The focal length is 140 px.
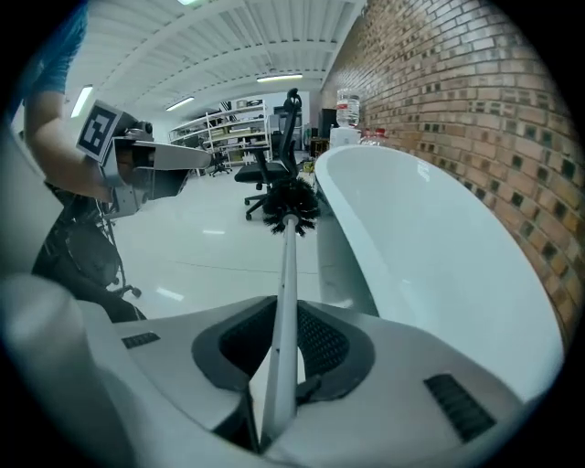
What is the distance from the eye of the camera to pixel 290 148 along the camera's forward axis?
113.8 cm

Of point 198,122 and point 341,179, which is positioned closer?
point 341,179

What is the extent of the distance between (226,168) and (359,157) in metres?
4.16

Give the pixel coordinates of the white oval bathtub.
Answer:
[430, 237]

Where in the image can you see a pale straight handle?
(285,302)

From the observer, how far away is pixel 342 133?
1250 millimetres

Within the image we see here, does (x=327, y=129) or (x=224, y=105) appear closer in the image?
(x=327, y=129)

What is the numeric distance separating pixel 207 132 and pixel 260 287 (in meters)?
5.30

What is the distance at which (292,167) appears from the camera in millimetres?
1175

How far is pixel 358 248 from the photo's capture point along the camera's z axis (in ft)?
0.51

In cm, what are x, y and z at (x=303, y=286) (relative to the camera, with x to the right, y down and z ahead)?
(8.0, 31.4, 70.8)

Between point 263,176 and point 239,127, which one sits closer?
point 263,176

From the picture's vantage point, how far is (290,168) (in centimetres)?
116.8

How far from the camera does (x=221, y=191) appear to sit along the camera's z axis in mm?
2103

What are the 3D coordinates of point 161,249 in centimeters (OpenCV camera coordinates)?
(-108.2, 18.7, 92.9)

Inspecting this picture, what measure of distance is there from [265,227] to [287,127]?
2.896 feet

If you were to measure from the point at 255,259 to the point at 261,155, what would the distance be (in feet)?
2.54

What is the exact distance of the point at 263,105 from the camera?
3.34 meters

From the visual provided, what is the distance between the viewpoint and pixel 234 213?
142.9 cm
